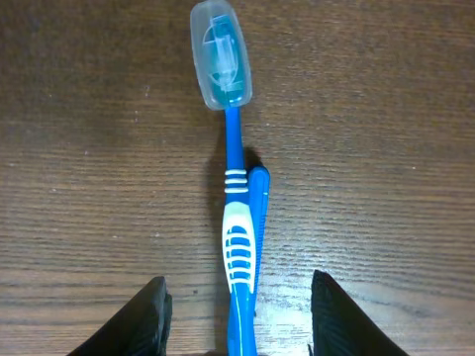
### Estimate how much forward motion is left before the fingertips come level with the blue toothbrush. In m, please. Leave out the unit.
0.043

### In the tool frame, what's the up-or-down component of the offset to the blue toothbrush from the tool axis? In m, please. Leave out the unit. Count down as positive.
-0.065

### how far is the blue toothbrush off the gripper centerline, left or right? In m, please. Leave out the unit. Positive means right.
-0.002

